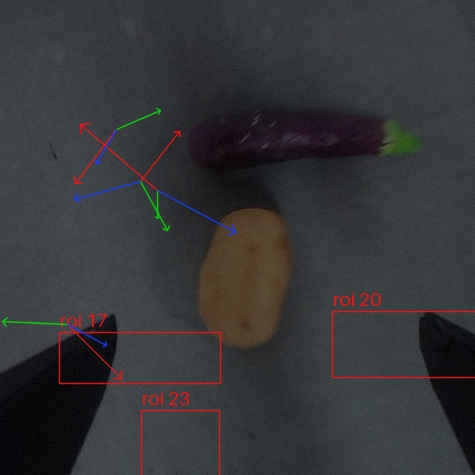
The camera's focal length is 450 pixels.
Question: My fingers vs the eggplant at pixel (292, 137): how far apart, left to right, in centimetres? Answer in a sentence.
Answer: I'd say 1.6 cm to the right.

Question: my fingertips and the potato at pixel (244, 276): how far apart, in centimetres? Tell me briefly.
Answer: Estimated at 14.9 cm.

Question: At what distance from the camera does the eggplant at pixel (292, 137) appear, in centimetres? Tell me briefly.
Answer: 31.7 cm.

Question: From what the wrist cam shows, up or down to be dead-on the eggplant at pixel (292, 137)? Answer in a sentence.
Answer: Head up to aim at the eggplant at pixel (292, 137).

